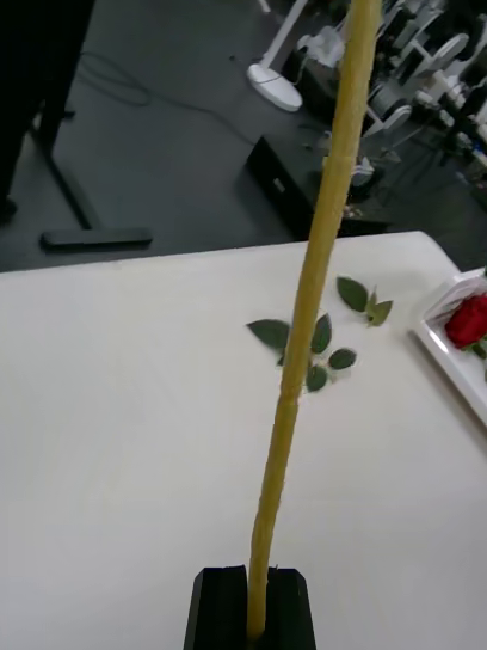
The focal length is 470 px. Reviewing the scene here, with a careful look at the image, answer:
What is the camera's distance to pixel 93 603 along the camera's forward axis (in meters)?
0.331

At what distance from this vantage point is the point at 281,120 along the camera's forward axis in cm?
326.1

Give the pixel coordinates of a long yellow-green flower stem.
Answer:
(316,276)

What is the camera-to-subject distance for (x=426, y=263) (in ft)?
3.482

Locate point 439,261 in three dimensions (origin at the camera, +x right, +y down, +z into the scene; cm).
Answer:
(46.8, -15.2, 111.2)

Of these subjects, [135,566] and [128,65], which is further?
[128,65]

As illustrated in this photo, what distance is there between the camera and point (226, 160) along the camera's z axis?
2.515 m

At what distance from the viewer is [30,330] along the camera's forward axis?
0.443 meters

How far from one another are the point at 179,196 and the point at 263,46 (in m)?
2.679

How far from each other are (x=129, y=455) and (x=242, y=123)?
2836mm

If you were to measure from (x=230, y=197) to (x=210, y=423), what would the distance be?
1.972m

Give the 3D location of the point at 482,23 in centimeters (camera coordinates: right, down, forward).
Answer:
(100.9, -127.3, 199.7)

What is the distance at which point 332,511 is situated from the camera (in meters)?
0.493

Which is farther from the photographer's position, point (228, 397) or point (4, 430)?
point (228, 397)

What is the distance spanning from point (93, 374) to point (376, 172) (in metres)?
2.498

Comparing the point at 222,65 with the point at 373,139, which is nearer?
the point at 373,139

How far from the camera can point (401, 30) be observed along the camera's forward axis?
2.215 metres

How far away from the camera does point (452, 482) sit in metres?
0.633
